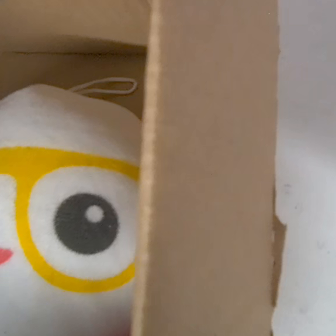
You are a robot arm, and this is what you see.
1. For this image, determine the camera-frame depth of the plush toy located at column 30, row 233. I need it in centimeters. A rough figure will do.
From where the picture was taken, the plush toy located at column 30, row 233 is about 14 centimeters away.
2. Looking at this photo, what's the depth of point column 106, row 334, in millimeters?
In camera coordinates, point column 106, row 334 has a depth of 145 millimeters.
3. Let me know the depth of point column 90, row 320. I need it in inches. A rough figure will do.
The camera is separated from point column 90, row 320 by 6 inches.
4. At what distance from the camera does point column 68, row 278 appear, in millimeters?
In camera coordinates, point column 68, row 278 has a depth of 139 millimeters.
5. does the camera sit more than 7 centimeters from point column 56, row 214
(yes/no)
yes
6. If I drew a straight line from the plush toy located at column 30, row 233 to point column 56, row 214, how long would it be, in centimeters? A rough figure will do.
The plush toy located at column 30, row 233 and point column 56, row 214 are 1 centimeter apart.
